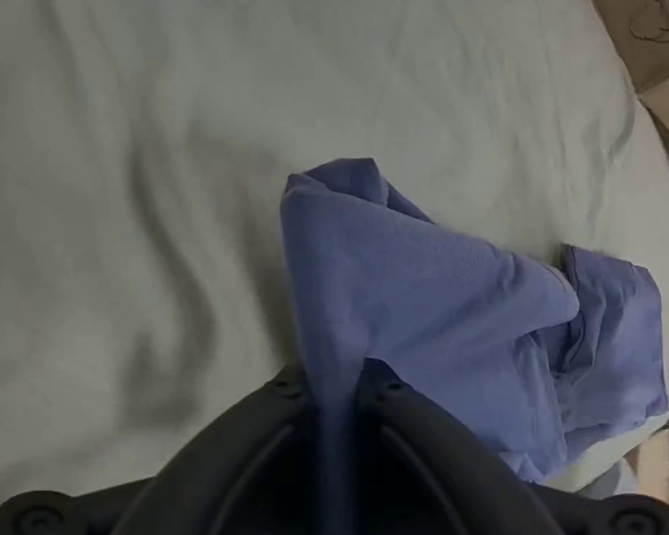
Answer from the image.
1. does the spot at 340,79 sit closer to the lens than the spot at 155,77 does
Write 1 for yes and 0 for no.
0
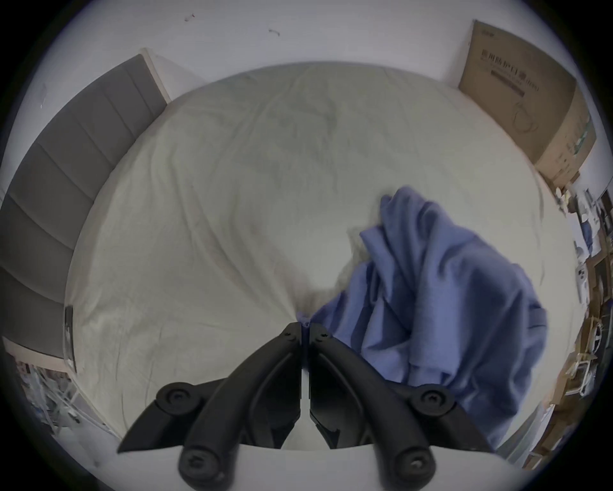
2. does the spot at 338,361 sit closer to the lens than the spot at 208,277 does
Write 1 for yes and 0 for no.
1
